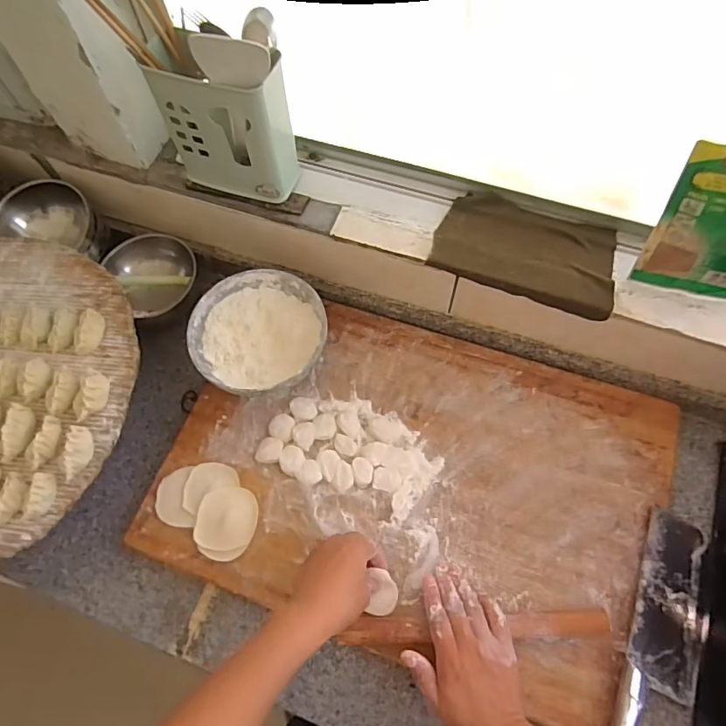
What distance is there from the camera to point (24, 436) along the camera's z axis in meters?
0.537

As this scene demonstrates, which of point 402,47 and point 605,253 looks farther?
point 402,47

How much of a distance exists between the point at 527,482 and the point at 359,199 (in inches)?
15.74

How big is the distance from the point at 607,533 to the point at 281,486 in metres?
0.384

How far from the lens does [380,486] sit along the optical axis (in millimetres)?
599

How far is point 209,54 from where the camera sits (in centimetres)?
45.7

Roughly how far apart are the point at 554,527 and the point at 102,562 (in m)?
0.542

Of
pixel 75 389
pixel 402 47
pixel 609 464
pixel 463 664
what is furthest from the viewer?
pixel 402 47

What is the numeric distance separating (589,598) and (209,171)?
0.654 meters

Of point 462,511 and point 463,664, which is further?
point 462,511

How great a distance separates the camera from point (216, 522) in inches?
23.20

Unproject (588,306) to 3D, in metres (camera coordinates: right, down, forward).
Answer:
(0.251, -0.063, 0.560)

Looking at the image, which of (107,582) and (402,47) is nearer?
(107,582)

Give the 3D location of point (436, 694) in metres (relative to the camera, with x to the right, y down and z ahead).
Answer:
(0.070, 0.313, 0.475)

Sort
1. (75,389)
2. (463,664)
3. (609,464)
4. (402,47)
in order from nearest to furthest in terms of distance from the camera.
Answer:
(463,664), (75,389), (609,464), (402,47)

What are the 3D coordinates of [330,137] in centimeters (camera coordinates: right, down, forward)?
(-4.4, -30.2, 67.4)

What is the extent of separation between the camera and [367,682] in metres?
0.543

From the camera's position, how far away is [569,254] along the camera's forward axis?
0.588 m

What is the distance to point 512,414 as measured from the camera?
2.091 ft

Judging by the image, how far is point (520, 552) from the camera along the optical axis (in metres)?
0.570

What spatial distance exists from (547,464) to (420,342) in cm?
22.3

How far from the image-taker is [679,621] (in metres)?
0.538

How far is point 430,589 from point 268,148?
19.93 inches
